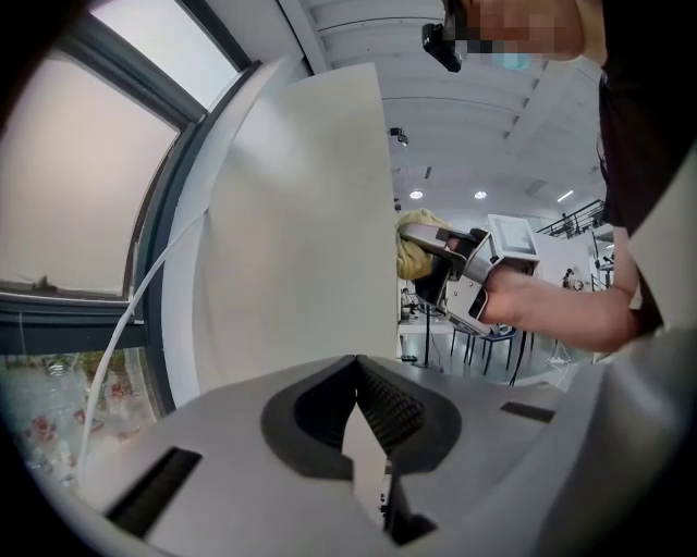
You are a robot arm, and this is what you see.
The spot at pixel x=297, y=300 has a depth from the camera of 219 millimeters.
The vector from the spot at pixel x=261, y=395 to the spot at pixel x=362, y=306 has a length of 151 millimeters.
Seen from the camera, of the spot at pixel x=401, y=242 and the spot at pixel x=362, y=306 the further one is the spot at pixel x=401, y=242.
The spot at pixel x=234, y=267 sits 258 millimeters from the camera.
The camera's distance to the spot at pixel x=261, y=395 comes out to 57 millimeters.
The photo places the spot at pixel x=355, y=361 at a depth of 100 millimeters.
